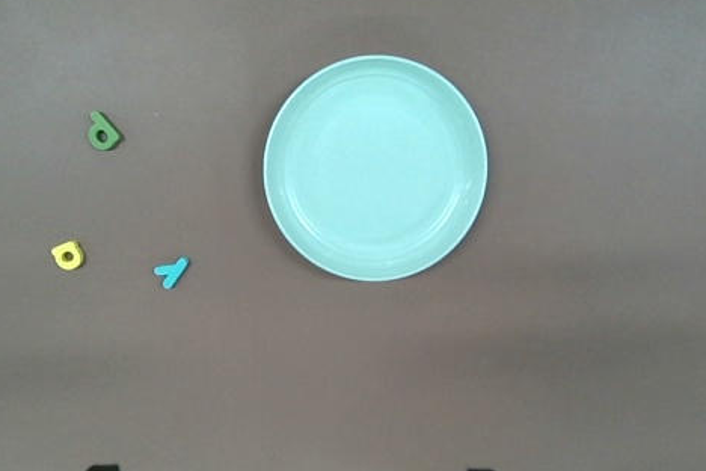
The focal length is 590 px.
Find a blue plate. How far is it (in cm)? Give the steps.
Position in the image: (374, 162)
Edge pixels: (375, 56), (375, 280)
Apparent size = 280 - 56 = 224 px
Actual size: about 19.7 cm
Distance from the camera = focal length * actual size / apparent size = 590 * 19.7 / 224 = 51.9 cm
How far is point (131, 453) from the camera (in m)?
0.61
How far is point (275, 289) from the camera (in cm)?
56.8
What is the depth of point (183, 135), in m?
0.53
